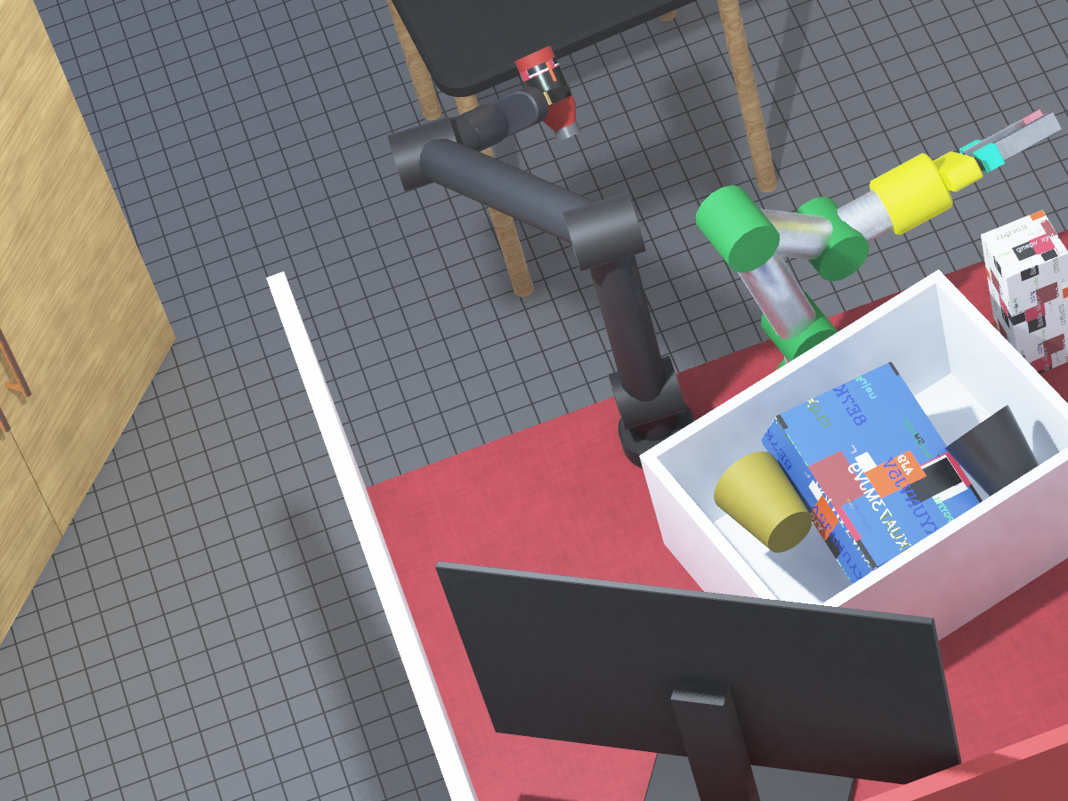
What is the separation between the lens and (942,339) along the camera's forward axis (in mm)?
4436

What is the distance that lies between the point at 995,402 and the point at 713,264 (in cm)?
118.7

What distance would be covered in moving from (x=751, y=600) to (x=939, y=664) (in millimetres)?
193

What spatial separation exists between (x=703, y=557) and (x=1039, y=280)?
48.5cm

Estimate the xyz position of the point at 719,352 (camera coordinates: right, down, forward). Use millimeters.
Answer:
(257, -66, 5448)

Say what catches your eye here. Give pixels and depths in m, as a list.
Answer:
- bottle (548, 78): 4.607 m

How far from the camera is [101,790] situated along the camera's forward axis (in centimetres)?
520.2

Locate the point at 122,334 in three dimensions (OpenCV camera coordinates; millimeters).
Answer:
(-575, -93, 5495)

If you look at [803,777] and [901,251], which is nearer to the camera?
[803,777]

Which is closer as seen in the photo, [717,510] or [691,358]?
[717,510]

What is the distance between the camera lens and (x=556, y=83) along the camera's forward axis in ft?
15.125

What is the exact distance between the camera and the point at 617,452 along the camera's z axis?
4513 millimetres

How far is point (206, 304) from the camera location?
5.675 m

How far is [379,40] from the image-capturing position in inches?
233.23

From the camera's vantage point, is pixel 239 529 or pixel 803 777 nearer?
pixel 803 777

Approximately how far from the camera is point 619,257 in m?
4.157

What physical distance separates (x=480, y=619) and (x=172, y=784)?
1.306m

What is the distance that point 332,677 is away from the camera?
17.198ft
